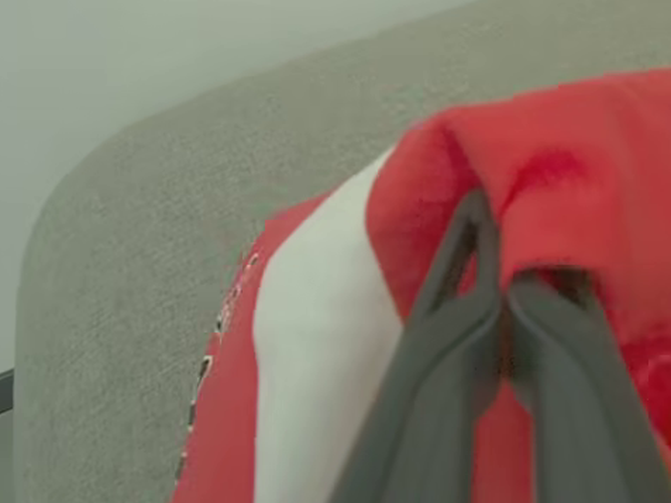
Input: does the camera sit more than 10 cm from the spot at 51,244
Output: yes
Input: What depth does the camera see the spot at 206,192 at (cm)?
Output: Its depth is about 25.5 cm.
Input: Please tell me the depth of the spot at 92,481 as seen from the camera. Use cm.
Output: Somewhere near 21.8 cm.
Input: In this picture, how far from the camera is the spot at 141,491 (cm)?
Output: Approximately 20.5 cm.
Input: Give me the range from the camera to the spot at 165,421. Use cm.
Output: 21.1 cm or so.
